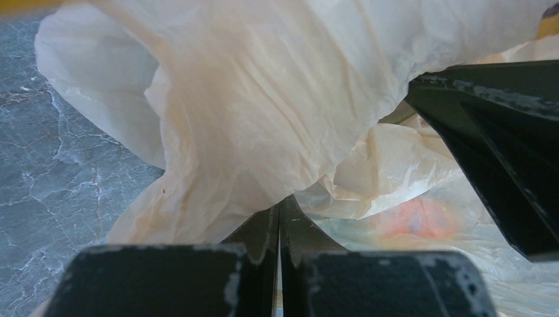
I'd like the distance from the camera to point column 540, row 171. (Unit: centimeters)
8.0
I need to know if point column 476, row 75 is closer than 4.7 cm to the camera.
nope
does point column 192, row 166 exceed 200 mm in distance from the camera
nope
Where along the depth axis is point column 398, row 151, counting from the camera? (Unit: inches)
6.1
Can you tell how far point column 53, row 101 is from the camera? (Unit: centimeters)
16.1
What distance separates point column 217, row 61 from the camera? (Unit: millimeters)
114
